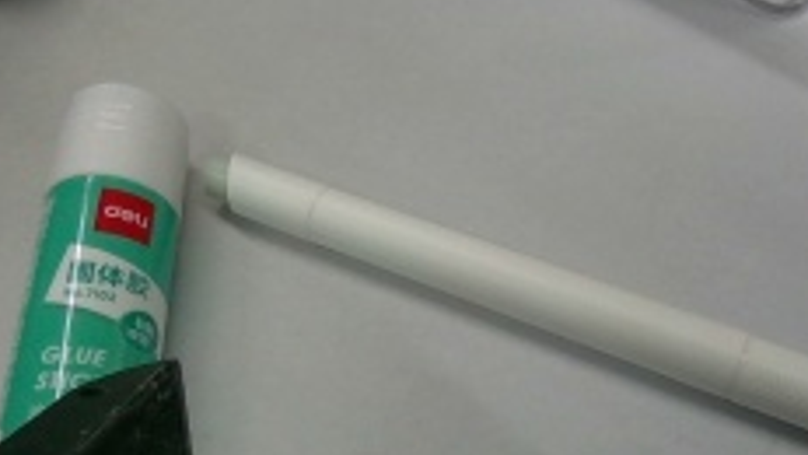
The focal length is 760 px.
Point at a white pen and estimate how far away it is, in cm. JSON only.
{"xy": [767, 379], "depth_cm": 13.7}
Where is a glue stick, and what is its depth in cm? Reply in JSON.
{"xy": [92, 327], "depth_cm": 13.0}
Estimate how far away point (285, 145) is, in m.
0.180
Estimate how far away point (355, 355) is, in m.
0.153
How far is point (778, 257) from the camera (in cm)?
16.0
